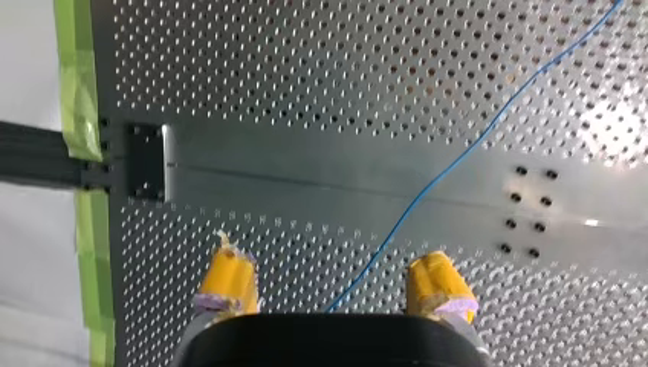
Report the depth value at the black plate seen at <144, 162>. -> 0.579 meters
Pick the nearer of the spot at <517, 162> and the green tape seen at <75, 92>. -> The spot at <517, 162>
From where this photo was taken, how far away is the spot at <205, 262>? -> 0.601 meters
